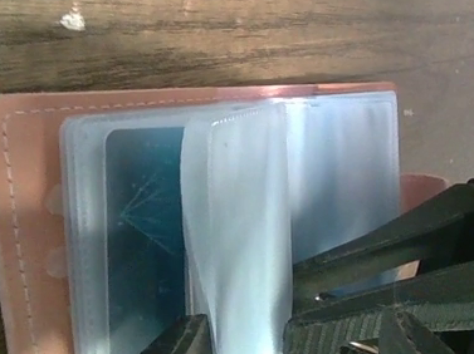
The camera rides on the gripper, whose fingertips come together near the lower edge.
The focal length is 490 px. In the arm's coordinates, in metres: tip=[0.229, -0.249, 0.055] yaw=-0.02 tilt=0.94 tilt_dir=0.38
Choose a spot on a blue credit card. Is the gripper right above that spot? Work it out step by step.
Blue credit card: pixel (143, 193)
Spot straight below the gripper: (156, 291)
Offset right in the picture ≈ -0.003 m
Offset up in the picture ≈ 0.026 m
Picture right, in the arm's axes = (cos(yaw), sin(yaw)) = (cos(-0.02), sin(-0.02)) = (1.000, -0.020)
Picture up, in the arm's axes = (-sin(yaw), cos(yaw)) = (0.020, 1.000)
Move = offset right · picture right + offset up · picture up = -0.003 · (1.000, -0.020) + 0.026 · (0.020, 1.000) = (-0.002, 0.026) m
New position = tip + move = (0.229, -0.249) + (-0.002, 0.026) = (0.227, -0.223) m
Length of the move = √((-0.002)² + 0.026²) = 0.026 m
Lined up (within 0.02 m)? 0.026 ≥ 0.02, so no
